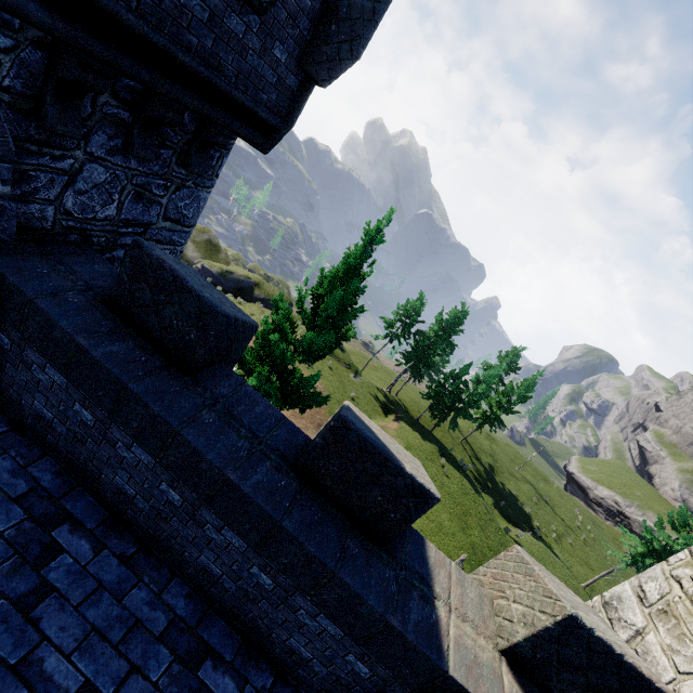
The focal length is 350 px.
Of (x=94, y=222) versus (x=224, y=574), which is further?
(x=94, y=222)

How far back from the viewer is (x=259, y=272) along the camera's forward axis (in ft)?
227

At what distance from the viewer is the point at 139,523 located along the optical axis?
405 cm

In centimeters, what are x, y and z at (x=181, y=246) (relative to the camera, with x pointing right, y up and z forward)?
(-317, 192, 665)

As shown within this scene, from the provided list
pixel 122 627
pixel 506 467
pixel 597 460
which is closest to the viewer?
pixel 122 627

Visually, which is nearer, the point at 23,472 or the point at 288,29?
the point at 23,472

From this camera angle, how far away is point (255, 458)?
3.78m

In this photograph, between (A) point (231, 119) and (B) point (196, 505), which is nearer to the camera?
(B) point (196, 505)

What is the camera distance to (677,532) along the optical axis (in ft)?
98.2

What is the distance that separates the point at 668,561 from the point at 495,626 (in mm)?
3899

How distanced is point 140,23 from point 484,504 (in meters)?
36.2

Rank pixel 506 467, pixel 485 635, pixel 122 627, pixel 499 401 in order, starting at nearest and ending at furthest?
pixel 122 627 → pixel 485 635 → pixel 499 401 → pixel 506 467

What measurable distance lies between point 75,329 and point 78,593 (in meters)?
2.64

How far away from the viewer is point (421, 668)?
10.9 feet

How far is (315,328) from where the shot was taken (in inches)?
420

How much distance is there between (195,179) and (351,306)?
528cm

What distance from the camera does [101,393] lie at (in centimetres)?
368

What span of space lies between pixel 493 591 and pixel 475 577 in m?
0.46

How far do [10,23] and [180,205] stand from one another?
300cm

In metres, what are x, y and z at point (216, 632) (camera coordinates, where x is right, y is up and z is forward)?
(-1.45, -3.17, 3.84)

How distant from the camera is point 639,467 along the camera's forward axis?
7650 cm

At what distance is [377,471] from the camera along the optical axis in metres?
3.65

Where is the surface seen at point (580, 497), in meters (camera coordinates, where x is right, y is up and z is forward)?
(41.59, -26.80, 61.47)
